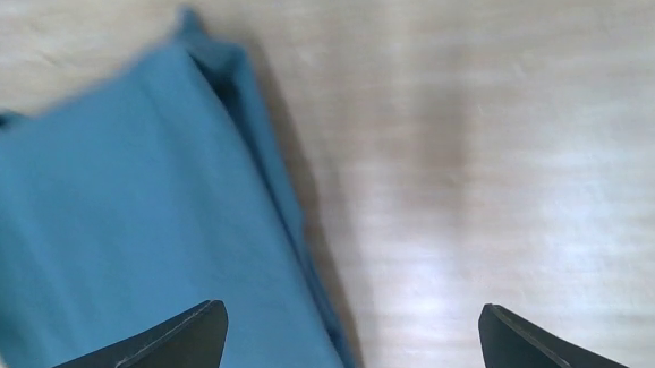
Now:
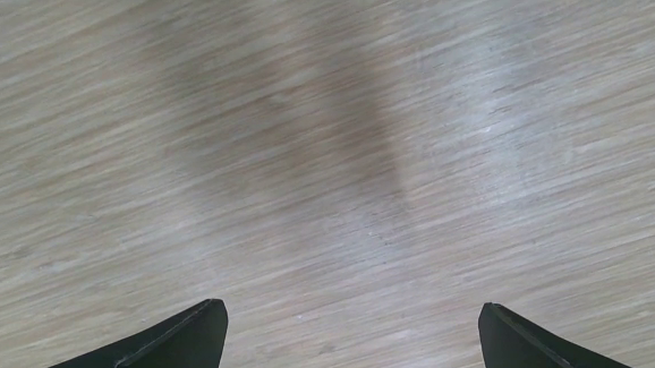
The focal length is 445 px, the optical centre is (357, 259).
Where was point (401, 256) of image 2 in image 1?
hidden
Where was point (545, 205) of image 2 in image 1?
[646, 325]
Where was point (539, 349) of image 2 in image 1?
on the gripper
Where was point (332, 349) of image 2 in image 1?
out of view
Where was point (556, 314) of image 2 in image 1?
out of view
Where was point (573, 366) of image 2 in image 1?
on the gripper
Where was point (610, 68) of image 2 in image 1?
out of view
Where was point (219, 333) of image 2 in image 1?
on the gripper
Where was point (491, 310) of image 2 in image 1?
on the gripper
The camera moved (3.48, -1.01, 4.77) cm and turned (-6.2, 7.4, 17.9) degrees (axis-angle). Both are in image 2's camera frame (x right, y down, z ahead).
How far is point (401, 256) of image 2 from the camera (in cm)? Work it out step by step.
In image 1: hidden, so can't triangulate
Depth ≈ 21.1 cm
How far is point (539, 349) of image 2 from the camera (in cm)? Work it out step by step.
In image 1: it moves with the camera, so can't triangulate
Depth ≈ 10.2 cm
